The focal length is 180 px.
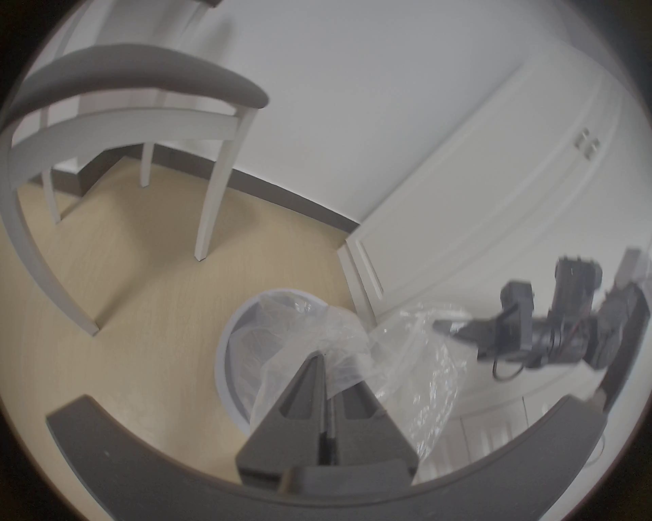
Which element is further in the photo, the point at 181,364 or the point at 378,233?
the point at 378,233

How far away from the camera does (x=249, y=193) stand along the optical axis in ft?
2.400

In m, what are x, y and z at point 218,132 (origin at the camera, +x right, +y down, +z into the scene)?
(-0.158, -0.190, 0.197)

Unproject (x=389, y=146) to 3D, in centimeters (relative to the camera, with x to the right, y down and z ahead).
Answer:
(29.7, -53.5, 69.8)

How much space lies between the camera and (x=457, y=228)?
1.494ft

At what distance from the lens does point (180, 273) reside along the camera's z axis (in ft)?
1.235

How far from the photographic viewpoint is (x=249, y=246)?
1.903 ft

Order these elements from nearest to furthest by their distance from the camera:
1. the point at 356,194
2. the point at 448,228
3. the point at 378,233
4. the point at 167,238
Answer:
the point at 167,238 < the point at 448,228 < the point at 378,233 < the point at 356,194

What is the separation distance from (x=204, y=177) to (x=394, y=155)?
872 millimetres

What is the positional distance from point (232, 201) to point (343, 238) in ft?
2.063

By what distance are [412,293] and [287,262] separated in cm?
45.6

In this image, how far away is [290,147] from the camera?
0.622 meters

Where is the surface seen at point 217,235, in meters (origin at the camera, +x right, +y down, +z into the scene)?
(-0.352, -0.082, 0.516)

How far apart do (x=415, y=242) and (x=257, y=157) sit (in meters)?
0.687

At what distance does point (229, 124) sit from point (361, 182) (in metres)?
0.745

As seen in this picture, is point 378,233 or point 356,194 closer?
point 378,233

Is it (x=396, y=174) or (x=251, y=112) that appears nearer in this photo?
(x=251, y=112)

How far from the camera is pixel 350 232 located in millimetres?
1112

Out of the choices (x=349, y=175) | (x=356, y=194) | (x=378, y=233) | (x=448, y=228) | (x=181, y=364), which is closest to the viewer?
(x=181, y=364)

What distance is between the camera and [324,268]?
768mm

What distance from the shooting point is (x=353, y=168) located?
30.10 inches

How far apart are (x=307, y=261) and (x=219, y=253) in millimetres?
347

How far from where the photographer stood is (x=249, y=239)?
594 millimetres
